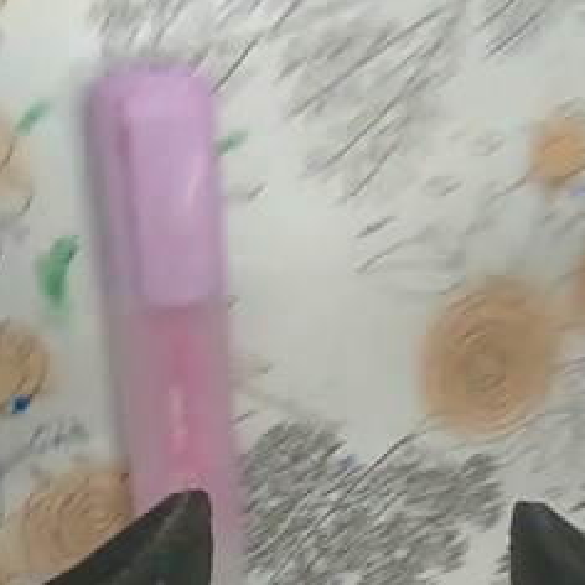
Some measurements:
Work out how long the lilac cap at pixel 152,107 is. Answer: approx. 4.9cm
Looking at the picture, what's the actual width of the lilac cap at pixel 152,107? Answer: approx. 2.3cm
What is the distance between the camera and the lilac cap at pixel 152,107? Answer: approx. 19.4cm
